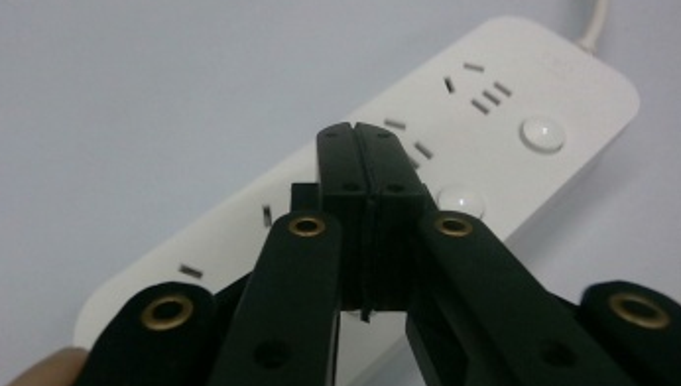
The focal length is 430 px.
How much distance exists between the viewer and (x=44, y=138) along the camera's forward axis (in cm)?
19.4

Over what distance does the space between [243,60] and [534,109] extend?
0.458 ft

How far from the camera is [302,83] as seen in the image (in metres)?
0.208

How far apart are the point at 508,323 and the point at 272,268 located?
3.4 cm

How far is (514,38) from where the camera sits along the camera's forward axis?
0.179m

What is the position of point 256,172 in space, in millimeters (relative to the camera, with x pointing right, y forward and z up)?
(-36, 183, 9)

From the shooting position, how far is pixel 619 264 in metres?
0.162

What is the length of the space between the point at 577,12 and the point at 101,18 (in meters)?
0.265

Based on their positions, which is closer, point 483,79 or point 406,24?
point 483,79

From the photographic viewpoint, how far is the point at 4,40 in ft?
0.748

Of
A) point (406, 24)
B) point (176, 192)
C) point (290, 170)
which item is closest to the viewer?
point (290, 170)

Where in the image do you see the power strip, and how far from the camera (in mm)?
(496, 128), 157 mm

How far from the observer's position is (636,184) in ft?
0.586

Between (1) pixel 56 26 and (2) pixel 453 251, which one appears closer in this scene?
(2) pixel 453 251

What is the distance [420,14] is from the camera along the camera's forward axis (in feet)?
0.759

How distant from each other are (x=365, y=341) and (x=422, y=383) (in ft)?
0.149

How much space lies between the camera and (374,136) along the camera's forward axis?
10.7 cm

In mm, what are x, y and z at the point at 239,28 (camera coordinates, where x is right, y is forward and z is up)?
(-56, 229, 90)
